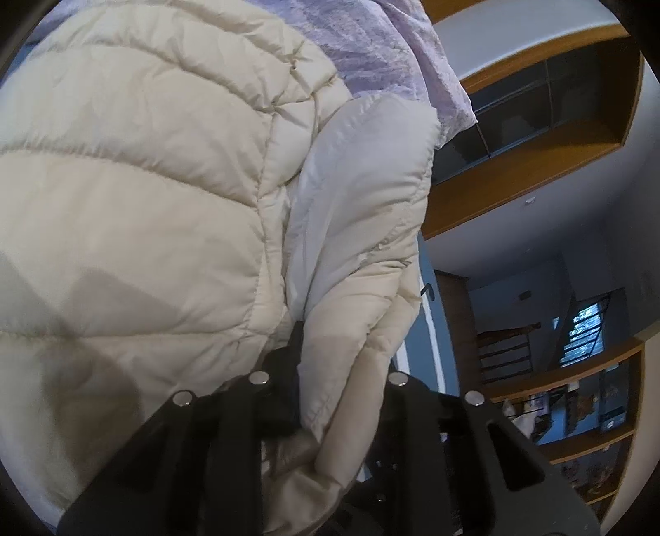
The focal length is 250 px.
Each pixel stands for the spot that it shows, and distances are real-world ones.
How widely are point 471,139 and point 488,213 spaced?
0.416 metres

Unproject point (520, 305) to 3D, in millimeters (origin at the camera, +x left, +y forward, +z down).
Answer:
(-2961, 3098, 529)

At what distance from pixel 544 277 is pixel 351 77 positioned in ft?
13.841

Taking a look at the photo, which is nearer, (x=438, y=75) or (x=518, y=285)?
(x=438, y=75)

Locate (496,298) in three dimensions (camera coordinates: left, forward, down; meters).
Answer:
(-2.653, 3.399, 0.432)

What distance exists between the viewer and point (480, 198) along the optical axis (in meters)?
1.202

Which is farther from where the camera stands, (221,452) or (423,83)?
(423,83)

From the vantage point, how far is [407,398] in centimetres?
6.8

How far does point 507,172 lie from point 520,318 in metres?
3.018

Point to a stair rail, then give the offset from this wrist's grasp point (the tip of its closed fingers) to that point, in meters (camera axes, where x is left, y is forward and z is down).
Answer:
(511,346), offset (-2.692, 2.812, 1.067)

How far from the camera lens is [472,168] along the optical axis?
4.104 ft

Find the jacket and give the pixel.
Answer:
(363, 256)

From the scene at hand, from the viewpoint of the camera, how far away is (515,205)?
1.120 meters

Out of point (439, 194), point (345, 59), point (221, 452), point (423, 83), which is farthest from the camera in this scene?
point (439, 194)

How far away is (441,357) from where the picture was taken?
1.546 ft

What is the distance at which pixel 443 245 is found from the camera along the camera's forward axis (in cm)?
154.5

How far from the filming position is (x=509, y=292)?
10.709ft

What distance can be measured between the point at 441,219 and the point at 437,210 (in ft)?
0.209

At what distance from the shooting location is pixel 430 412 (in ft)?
0.202
